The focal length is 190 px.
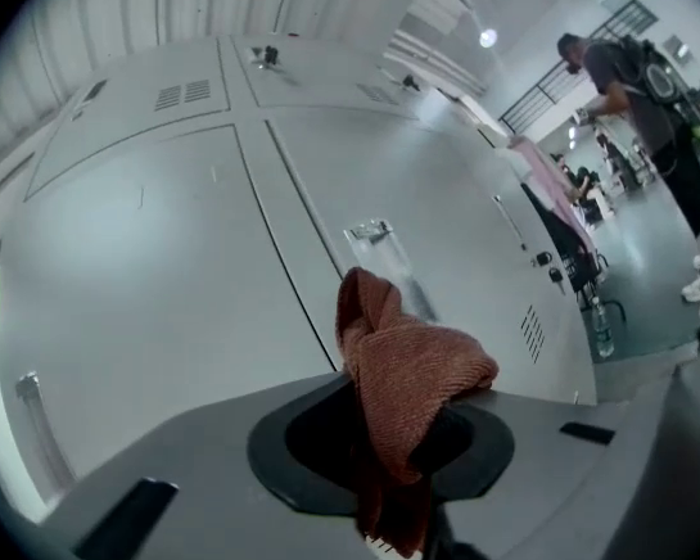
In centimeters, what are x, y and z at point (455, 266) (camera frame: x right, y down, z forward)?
(9.9, -1.3, 16.7)

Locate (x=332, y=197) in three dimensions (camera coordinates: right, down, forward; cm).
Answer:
(-1.5, -6.5, 14.5)

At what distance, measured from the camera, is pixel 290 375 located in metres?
0.099

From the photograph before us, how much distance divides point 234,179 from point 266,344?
11.7 centimetres

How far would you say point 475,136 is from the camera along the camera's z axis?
37.5 cm

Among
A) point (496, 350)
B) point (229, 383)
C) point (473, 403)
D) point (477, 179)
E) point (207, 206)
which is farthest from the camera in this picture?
point (477, 179)

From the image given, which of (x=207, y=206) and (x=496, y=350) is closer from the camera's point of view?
(x=207, y=206)

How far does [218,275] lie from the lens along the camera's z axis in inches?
4.04

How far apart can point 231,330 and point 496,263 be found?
0.877 ft

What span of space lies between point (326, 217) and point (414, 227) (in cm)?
7.9

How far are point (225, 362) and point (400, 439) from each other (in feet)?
0.305

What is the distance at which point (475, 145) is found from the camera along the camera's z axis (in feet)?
1.117

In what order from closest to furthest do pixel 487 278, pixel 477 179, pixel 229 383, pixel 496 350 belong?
1. pixel 229 383
2. pixel 496 350
3. pixel 487 278
4. pixel 477 179

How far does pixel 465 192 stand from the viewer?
0.229 metres

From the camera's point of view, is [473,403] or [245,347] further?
[245,347]

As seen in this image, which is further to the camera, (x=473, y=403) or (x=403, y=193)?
(x=403, y=193)

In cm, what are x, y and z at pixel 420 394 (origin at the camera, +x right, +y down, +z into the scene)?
(2.8, 4.7, 6.9)

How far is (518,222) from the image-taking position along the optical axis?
27.9cm

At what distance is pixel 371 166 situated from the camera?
0.175 m

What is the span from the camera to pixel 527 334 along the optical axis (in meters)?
0.182

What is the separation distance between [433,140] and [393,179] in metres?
0.170

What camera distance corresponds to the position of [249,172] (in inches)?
5.10

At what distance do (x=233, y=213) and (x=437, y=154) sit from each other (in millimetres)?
278
